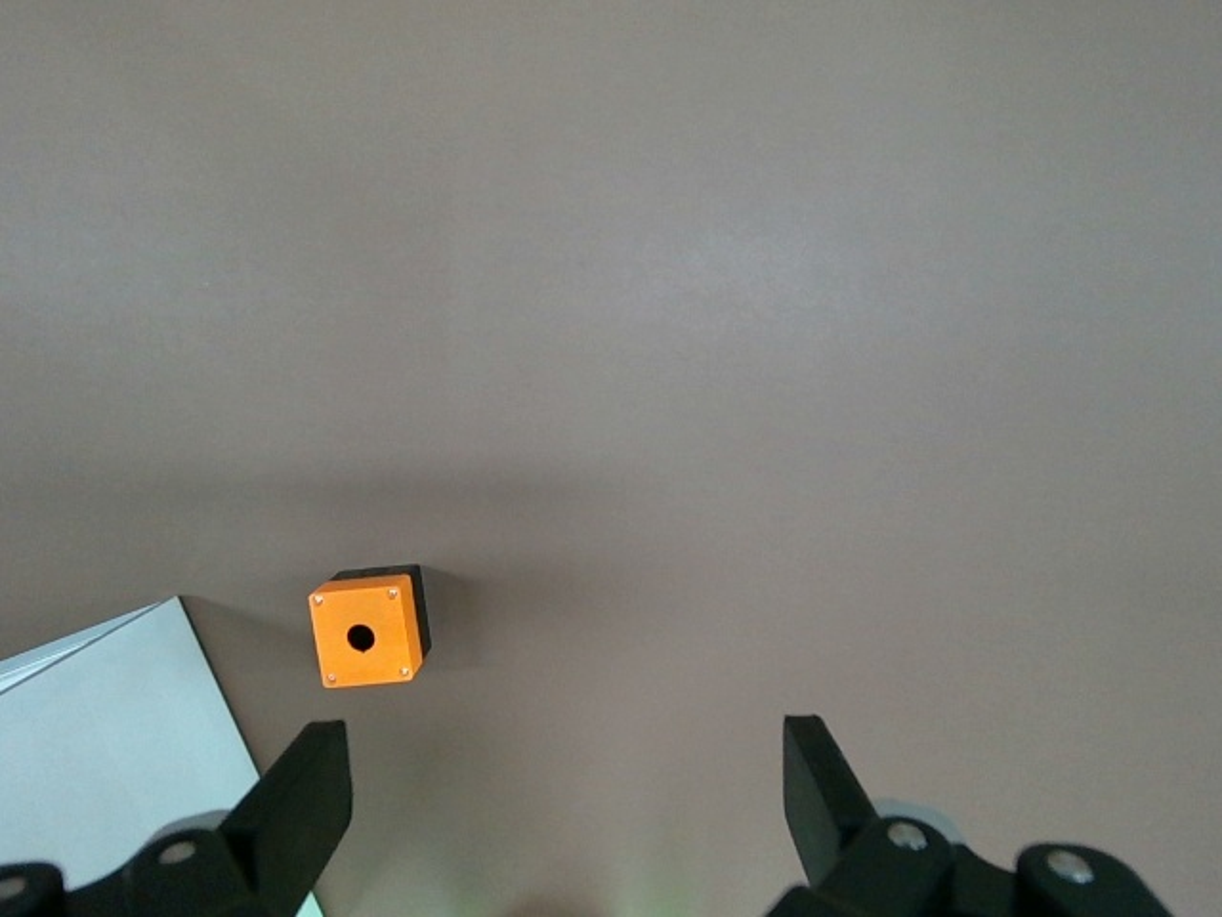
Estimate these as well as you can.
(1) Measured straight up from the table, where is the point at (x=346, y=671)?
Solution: Its height is 63 mm.
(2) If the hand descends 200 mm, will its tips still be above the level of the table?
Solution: Yep
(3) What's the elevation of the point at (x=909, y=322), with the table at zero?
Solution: It's 0 mm up.
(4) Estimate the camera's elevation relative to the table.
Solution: The camera is at 605 mm.
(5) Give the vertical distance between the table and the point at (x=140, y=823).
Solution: It's 152 mm up.
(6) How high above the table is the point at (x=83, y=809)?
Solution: Its height is 187 mm.
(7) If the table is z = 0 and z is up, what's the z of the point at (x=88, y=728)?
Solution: Its height is 155 mm.
